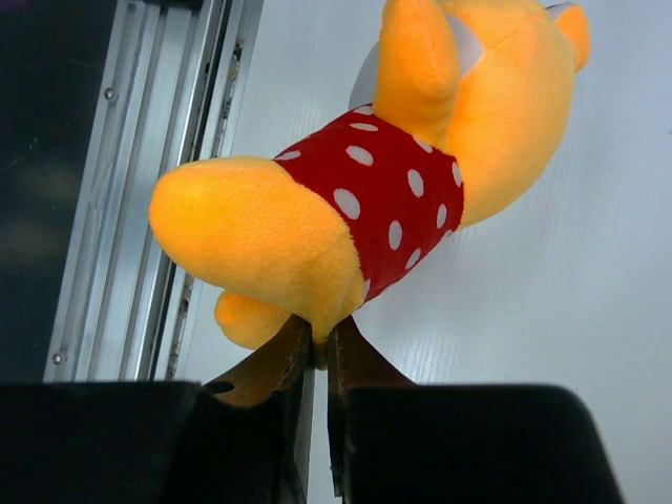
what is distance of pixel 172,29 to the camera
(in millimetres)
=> 361 millimetres from the camera.
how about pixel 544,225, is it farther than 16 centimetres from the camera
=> Yep.
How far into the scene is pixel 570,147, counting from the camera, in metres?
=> It's roughly 0.318 metres from the lens.
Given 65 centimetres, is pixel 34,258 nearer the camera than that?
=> Yep.
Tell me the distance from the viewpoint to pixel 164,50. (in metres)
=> Roughly 0.361 metres.
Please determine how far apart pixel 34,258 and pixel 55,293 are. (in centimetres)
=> That's roughly 3.8 centimetres.
